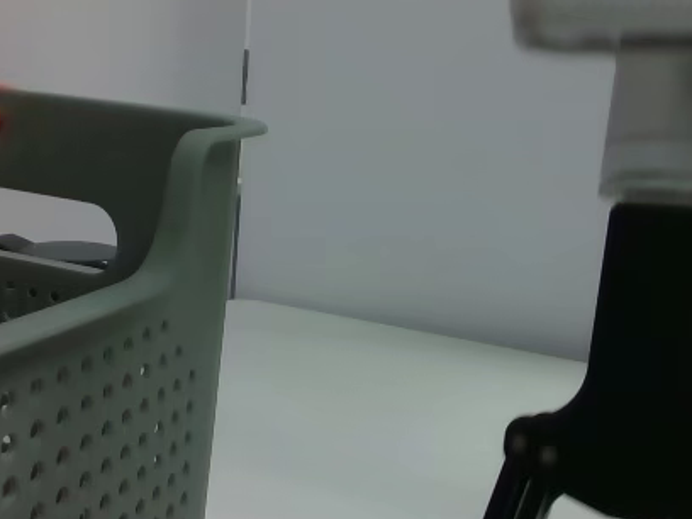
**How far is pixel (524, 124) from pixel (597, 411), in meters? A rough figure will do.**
0.51 meters or so.

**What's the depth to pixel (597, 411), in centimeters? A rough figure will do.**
29 centimeters from the camera.

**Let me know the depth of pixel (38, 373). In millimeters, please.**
Looks like 226 millimeters.

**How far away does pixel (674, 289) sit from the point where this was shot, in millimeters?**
Close to 278 millimeters.

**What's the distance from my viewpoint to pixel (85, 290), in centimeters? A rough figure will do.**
The depth is 38 centimeters.

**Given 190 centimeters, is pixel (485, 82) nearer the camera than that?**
Yes.

